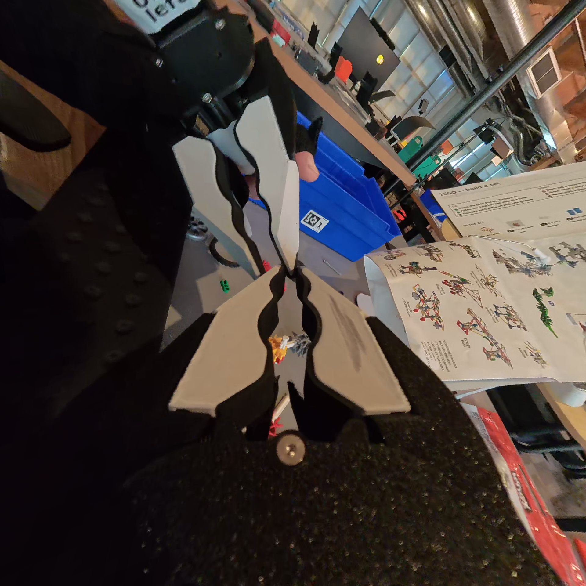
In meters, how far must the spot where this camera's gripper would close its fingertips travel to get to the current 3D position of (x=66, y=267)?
0.154

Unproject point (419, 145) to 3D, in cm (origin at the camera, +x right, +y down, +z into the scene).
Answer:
(140.1, -163.4, 271.6)

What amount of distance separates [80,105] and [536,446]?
5.747 ft

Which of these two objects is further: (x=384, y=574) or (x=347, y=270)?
(x=347, y=270)

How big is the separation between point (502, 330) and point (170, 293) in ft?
0.990

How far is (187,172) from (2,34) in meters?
0.221

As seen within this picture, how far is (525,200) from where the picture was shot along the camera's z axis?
37.4 cm

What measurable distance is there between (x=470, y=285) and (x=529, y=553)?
0.271 meters

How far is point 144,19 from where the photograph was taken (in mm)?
135

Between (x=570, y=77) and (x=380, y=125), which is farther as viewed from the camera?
(x=570, y=77)

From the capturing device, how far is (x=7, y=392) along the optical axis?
121mm

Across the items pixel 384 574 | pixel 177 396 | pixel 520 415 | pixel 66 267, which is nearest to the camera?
pixel 384 574

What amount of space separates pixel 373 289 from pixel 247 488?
12.10 inches

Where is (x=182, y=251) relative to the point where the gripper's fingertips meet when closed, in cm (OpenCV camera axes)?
(-11.7, -2.9, 10.7)

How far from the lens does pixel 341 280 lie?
42.7cm

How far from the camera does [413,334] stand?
224 mm

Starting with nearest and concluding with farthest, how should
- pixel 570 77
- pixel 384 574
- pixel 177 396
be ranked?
pixel 384 574
pixel 177 396
pixel 570 77

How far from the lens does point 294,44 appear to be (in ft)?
2.474

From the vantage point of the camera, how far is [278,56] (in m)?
0.576

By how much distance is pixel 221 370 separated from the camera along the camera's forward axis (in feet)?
0.239

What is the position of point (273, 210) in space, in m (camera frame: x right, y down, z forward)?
(-0.011, -0.046, 0.138)

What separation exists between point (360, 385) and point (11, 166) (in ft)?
3.205

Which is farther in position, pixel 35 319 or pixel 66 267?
pixel 66 267

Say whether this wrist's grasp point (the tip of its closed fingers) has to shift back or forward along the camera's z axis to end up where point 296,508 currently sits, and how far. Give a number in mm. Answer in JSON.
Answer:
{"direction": "back", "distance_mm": 109}

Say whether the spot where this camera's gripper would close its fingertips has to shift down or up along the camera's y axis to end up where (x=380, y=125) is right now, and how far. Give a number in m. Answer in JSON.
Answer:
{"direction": "up", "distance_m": 0.506}

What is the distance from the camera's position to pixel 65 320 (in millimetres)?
150

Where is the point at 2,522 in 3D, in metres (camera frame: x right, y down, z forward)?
(-0.120, 0.095, 0.101)
